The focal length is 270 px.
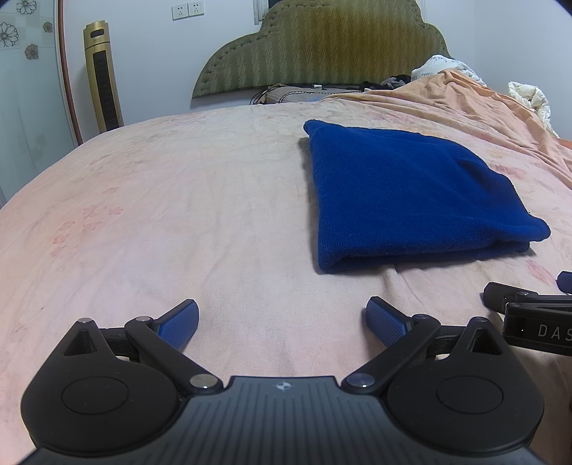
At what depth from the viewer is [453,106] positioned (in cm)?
58.6

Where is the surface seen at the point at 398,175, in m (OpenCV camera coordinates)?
(0.102, -0.054, 0.219)

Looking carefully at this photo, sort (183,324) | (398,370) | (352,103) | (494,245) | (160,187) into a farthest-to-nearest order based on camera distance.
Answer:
(352,103)
(160,187)
(494,245)
(183,324)
(398,370)

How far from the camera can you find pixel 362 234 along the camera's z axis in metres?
0.166

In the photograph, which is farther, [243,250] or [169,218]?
[169,218]

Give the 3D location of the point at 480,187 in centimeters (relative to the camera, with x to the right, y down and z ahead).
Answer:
(19.6, -4.8, 21.1)

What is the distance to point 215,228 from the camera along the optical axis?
0.213 meters

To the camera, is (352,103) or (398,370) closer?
(398,370)

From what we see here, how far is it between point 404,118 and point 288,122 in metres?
0.270

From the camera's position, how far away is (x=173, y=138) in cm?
44.1

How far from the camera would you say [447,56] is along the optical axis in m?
1.417

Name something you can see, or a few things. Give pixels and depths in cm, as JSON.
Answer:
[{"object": "olive padded headboard", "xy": [322, 47], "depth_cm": 125.2}, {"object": "gold tower fan", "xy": [102, 75], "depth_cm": 84.0}, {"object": "dark blue knit garment", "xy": [411, 193], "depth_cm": 20.0}, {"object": "pink bed sheet", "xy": [161, 215], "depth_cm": 23.4}]

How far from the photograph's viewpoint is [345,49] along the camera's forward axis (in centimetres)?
128.9

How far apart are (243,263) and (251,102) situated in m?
1.409

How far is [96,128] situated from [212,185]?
1.463 m

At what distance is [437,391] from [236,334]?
0.354ft

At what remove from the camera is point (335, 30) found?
120.5 cm

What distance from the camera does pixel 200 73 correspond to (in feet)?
3.928
